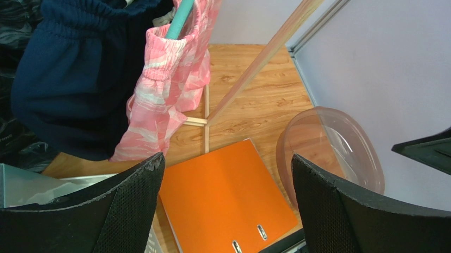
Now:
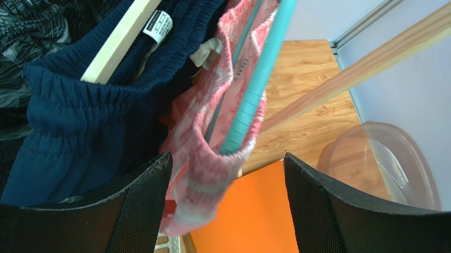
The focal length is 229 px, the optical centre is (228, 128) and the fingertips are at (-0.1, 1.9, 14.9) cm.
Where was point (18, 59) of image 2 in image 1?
[24, 2]
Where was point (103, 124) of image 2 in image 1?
[86, 29]
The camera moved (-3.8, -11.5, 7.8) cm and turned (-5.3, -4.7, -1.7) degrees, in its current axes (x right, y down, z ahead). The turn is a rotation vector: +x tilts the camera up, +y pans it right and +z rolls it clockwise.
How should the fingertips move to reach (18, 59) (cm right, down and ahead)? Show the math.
In image 1: (24, 2)
Lens distortion: small
Without the rotation = (24, 2) rotated by (5.3, 4.7, 1.7) degrees = (49, -23)
Disparity in y = -23 - 59 = -82 px
Pixels from centre = -23 - 128 = -151 px
Depth = (focal length × move down - pixels from centre × move ahead) / disparity = (229 × (-11.5) - (-151) × 7.8) / (-82) = (-2633.5 - (-1177.8)) / (-82) = -1455.7 / (-82) = 17.8 cm
Right of the camera ≈ -16.5 cm
Down from the camera ≈ -5.4 cm
Offset = (right, down, depth) - fingertips = (-16.5, -5.4, 17.8) - (-0.1, 1.9, 14.9) = (-16.4, -7.3, 2.9) cm
Would closing now pinch that exact spot? no
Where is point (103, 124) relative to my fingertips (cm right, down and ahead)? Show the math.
In image 1: (86, 29)
Lens distortion: small
Without the rotation = (86, 29) rotated by (5.3, 4.7, 1.7) degrees = (108, 4)
Disparity in y = 4 - 124 = -120 px
Pixels from centre = 4 - 128 = -124 px
Depth = (focal length × move down - pixels from centre × move ahead) / disparity = (229 × (-11.5) - (-124) × 7.8) / (-120) = (-2633.5 - (-967.2)) / (-120) = -1666.3 / (-120) = 13.9 cm
Right of the camera = (x - centre x) × depth / focal length = (103 - 228) × 13.9 / 229 = -7.6 cm
Down from the camera = (y - centre y) × depth / focal length = (124 - 128) × 13.9 / 229 = -0.2 cm
Offset = (right, down, depth) - fingertips = (-7.6, -0.2, 13.9) - (-0.1, 1.9, 14.9) = (-7.5, -2.1, -1.0) cm
Would closing now pinch that exact spot? no
